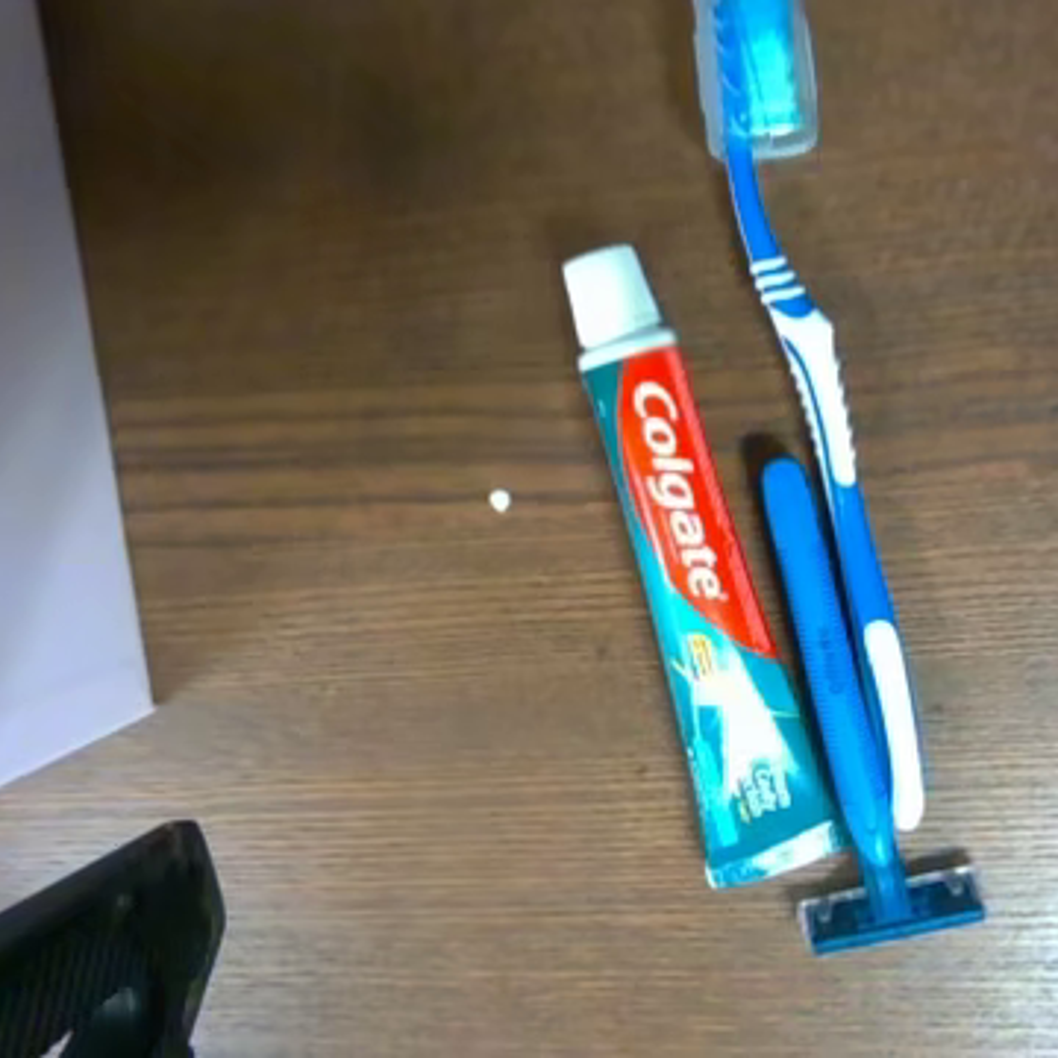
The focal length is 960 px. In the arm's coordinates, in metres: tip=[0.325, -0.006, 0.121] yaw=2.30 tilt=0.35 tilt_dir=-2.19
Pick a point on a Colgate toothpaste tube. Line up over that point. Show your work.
Colgate toothpaste tube: pixel (689, 603)
Where the gripper would land: (717, 642)
Error right in the image ≈ -0.006 m
Error up in the image ≈ 0.010 m
Image right, in the arm's axes = (cos(yaw), sin(yaw)) = (cos(2.30), sin(2.30)) = (-0.666, 0.746)
Image up, in the arm's axes = (-sin(yaw), cos(yaw)) = (-0.746, -0.666)
Move = error right · image right + error up · image up = -0.006 · (-0.666, 0.746) + 0.010 · (-0.746, -0.666) = (-0.003, -0.011) m
Goal = tip + move = (0.325, -0.006) + (-0.003, -0.011) = (0.322, -0.017) m
Distance to move = √((-0.003)² + (-0.011)²) = 0.011 m
Lined up before moving (within 0.02 m)? 0.011 < 0.02, so yes
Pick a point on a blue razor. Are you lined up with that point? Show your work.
Blue razor: pixel (836, 736)
Where the gripper would land: (717, 642)
Error right in the image ≈ 0.026 m
Error up in the image ≈ -0.020 m
Image right, in the arm's axes = (cos(yaw), sin(yaw)) = (cos(2.30), sin(2.30)) = (-0.666, 0.746)
Image up, in the arm's axes = (-sin(yaw), cos(yaw)) = (-0.746, -0.666)
Move = error right · image right + error up · image up = 0.026 · (-0.666, 0.746) + (-0.020) · (-0.746, -0.666) = (-0.002, 0.033) m
Goal = tip + move = (0.325, -0.006) + (-0.002, 0.033) = (0.323, 0.027) m
Distance to move = √((-0.002)² + 0.033²) = 0.033 m
Lined up (within 0.02 m)? 0.033 ≥ 0.02, so no
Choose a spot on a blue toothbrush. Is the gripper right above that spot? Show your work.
Blue toothbrush: pixel (815, 383)
Where the gripper would land: (717, 642)
Error right in the image ≈ 0.020 m
Error up in the image ≈ 0.057 m
Image right, in the arm's axes = (cos(yaw), sin(yaw)) = (cos(2.30), sin(2.30)) = (-0.666, 0.746)
Image up, in the arm's axes = (-sin(yaw), cos(yaw)) = (-0.746, -0.666)
Move = error right · image right + error up · image up = 0.020 · (-0.666, 0.746) + 0.057 · (-0.746, -0.666) = (-0.056, -0.023) m
Goal = tip + move = (0.325, -0.006) + (-0.056, -0.023) = (0.269, -0.029) m
Distance to move = √((-0.056)² + (-0.023)²) = 0.061 m
Lined up (within 0.02 m)? 0.061 ≥ 0.02, so no
